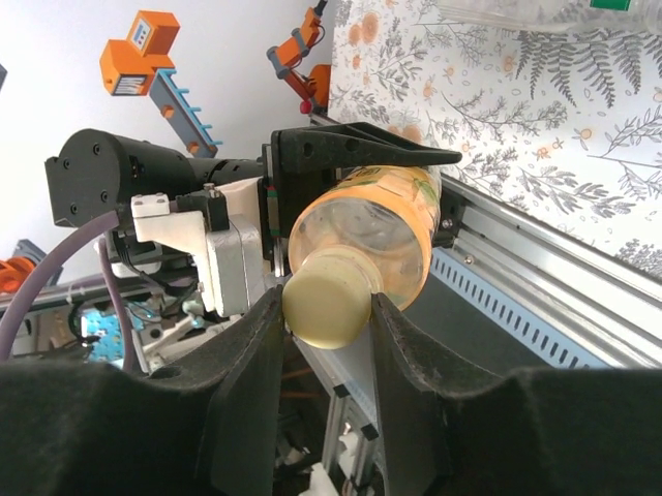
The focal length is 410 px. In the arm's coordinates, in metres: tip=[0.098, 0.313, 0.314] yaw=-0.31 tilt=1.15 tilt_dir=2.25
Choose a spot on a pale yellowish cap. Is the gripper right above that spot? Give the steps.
Pale yellowish cap: at (323, 310)
Where the gripper would land: (376, 287)
Gap right in the image ≈ 0.011 m (measured in the arm's xy plane; from this camera angle, the point appears left of the landing spot)
Gap up in the image ≈ 0.002 m
Image right, in the arm's axes = (cos(yaw), sin(yaw)) = (cos(-0.31), sin(-0.31)) = (0.952, -0.305)
Image up, in the arm's axes = (-sin(yaw), cos(yaw)) = (0.305, 0.952)
Move = gap right × image right + gap up × image up = 0.011 × (0.952, -0.305) + 0.002 × (0.305, 0.952) = (0.011, -0.001) m
New position = tip + move = (0.098, 0.313) + (0.011, -0.001) = (0.109, 0.312) m
Distance to move = √(0.011² + (-0.001)²) = 0.011 m
Lined up (within 0.02 m)? 0.011 < 0.02, so yes
